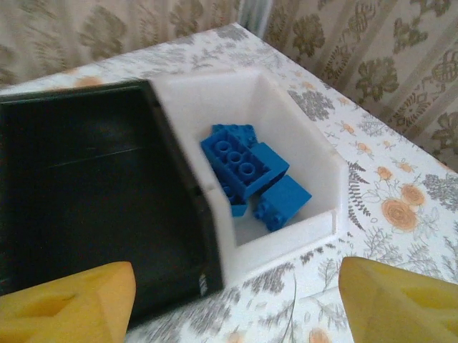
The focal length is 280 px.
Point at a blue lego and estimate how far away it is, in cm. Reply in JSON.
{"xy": [283, 199], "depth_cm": 24.8}
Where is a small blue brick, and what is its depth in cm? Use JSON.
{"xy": [244, 132], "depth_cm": 30.7}
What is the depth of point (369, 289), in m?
0.074
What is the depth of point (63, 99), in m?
0.215
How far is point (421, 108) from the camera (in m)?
0.412
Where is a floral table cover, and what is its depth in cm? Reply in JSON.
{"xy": [403, 226], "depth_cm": 29.9}
